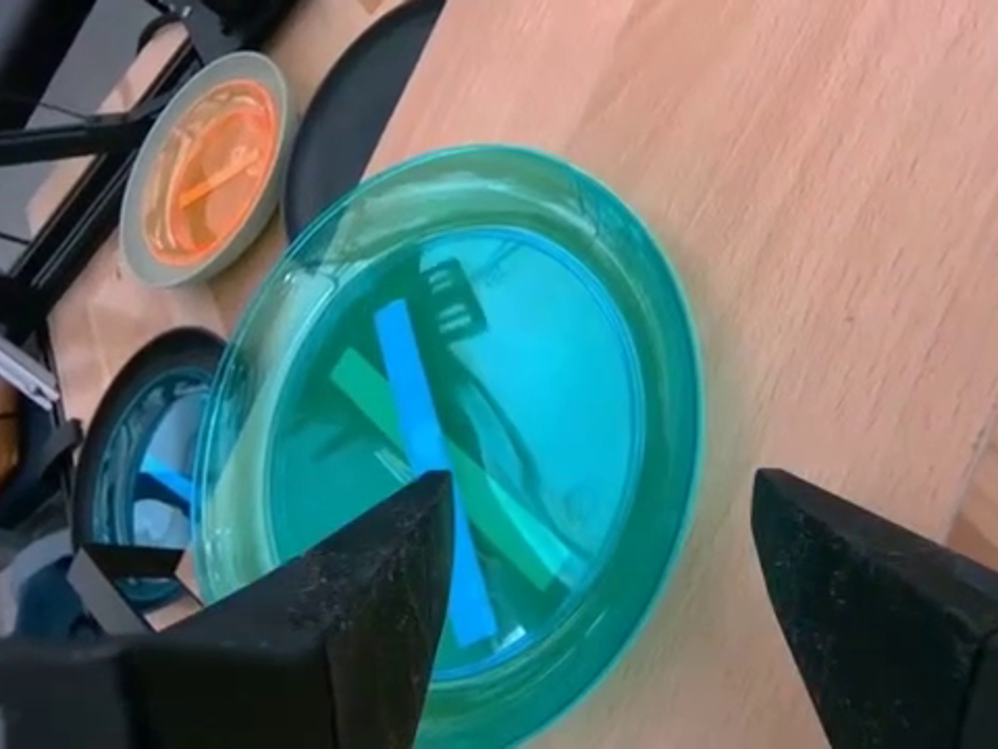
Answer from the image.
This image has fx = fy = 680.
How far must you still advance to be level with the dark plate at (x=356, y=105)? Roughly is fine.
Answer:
about 382 mm
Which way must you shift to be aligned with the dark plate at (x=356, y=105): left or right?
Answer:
left
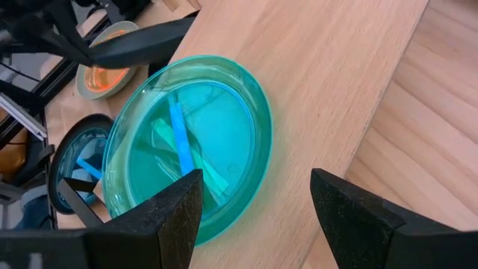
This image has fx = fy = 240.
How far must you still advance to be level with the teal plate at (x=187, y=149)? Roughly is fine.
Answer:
about 88 mm
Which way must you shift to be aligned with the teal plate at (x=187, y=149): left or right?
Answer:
left
